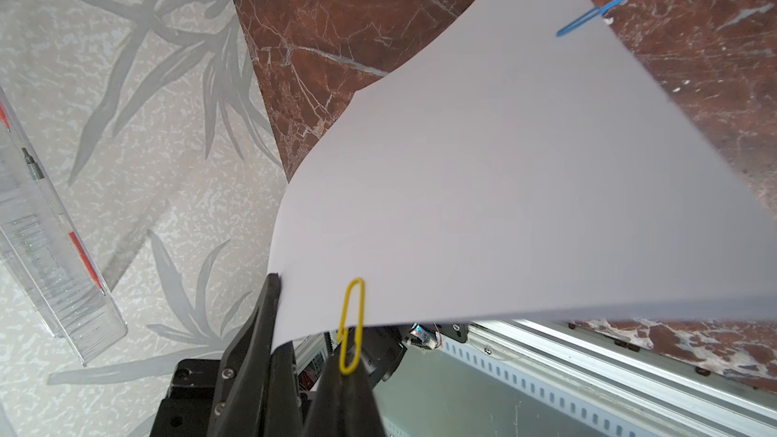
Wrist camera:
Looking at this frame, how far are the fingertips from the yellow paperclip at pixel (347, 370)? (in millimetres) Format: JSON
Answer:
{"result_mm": 12}
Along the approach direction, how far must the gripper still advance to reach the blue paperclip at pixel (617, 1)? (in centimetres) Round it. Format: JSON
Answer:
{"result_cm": 19}
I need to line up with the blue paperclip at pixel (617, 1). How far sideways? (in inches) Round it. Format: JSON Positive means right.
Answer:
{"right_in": 7}
